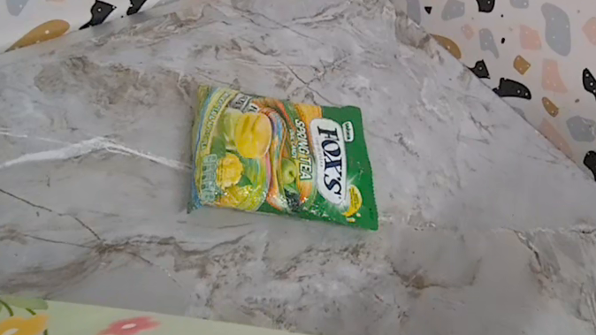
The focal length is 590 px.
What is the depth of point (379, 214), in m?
0.547
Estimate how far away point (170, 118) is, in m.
0.537
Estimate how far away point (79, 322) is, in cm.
22.5
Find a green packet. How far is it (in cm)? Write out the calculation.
Position in the image: (279, 156)
Edge pixels: (193, 147), (369, 166)
Apparent size = √((369 − 193)² + (166 − 147)²) = 177 px
Physical size ≈ 16.0 cm
Depth = focal length × physical size / apparent size = 590 × 16.0 / 177 = 53.3 cm
